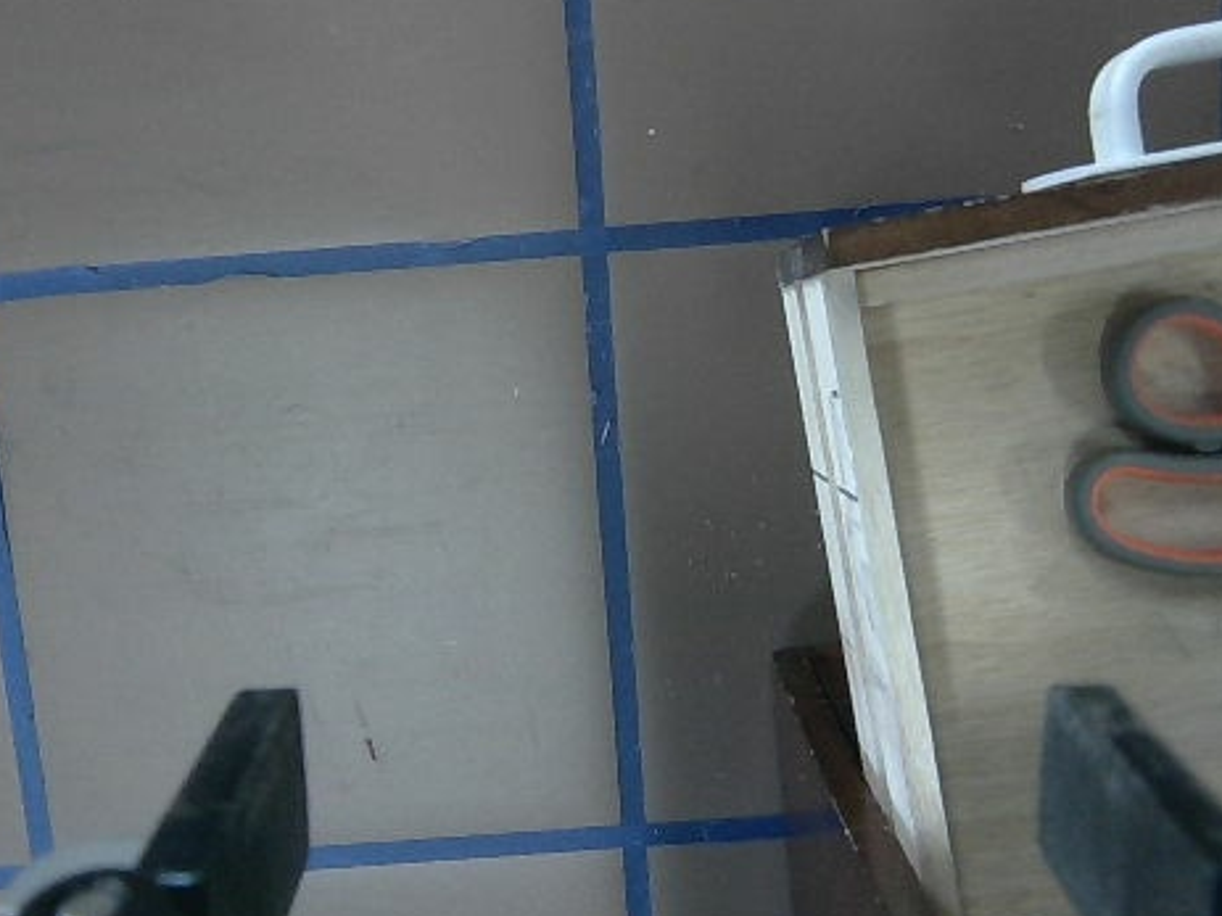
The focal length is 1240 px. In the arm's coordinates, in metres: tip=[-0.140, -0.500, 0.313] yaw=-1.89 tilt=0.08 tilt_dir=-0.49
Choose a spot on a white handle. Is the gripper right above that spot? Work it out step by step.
White handle: at (1117, 128)
Spot straight below the gripper: (622, 395)
Error right in the image ≈ 0.123 m
Error up in the image ≈ 0.085 m
Image right, in the arm's axes = (cos(yaw), sin(yaw)) = (cos(-1.89), sin(-1.89)) = (-0.314, -0.949)
Image up, in the arm's axes = (-sin(yaw), cos(yaw)) = (0.949, -0.314)
Move = error right · image right + error up · image up = 0.123 · (-0.314, -0.949) + 0.085 · (0.949, -0.314) = (0.042, -0.143) m
Target = tip + move = (-0.140, -0.500) + (0.042, -0.143) = (-0.098, -0.643) m
Length of the move = √(0.042² + (-0.143)²) = 0.149 m
Lined up (within 0.02 m)? 0.149 ≥ 0.02, so no
